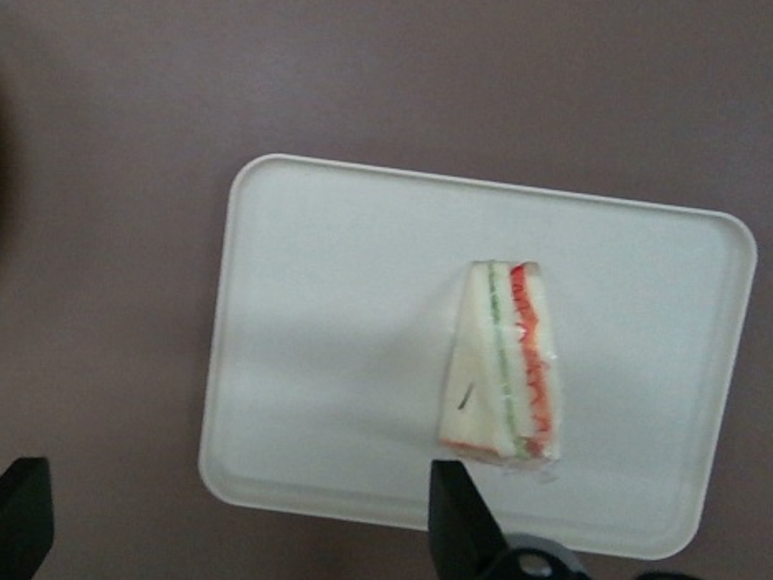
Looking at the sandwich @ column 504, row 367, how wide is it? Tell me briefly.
roughly 0.077 m
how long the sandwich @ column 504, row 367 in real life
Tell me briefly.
Probably 0.138 m.
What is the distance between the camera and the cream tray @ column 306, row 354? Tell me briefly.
Looks like 0.479 m.
